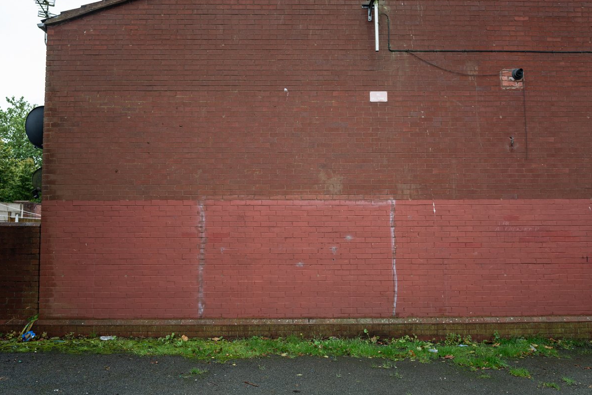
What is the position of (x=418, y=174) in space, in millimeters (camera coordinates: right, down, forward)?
(1991, -368, 6954)

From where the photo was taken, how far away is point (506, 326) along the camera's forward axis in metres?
6.71

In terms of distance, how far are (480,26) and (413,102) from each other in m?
1.75

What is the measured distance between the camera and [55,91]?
693cm

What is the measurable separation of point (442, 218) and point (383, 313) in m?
1.80

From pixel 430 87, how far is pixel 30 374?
7.06 m

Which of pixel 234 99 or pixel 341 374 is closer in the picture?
pixel 341 374

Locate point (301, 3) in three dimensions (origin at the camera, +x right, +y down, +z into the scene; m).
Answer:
(0.09, -3.23, 7.12)

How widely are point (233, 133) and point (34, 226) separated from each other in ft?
11.3

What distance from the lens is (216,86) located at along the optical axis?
6.98m

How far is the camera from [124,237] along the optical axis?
6773 millimetres

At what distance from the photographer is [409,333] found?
6.67m

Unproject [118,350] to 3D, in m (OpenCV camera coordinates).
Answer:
(-2.56, 2.20, 6.18)

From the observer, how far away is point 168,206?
6.83m

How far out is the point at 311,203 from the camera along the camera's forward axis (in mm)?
6875

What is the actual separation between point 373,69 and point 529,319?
4.72m

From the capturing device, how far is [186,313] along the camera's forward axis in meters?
6.74

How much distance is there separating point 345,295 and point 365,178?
1886 mm

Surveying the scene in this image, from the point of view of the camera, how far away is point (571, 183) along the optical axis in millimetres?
7002

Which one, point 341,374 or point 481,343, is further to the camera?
point 481,343
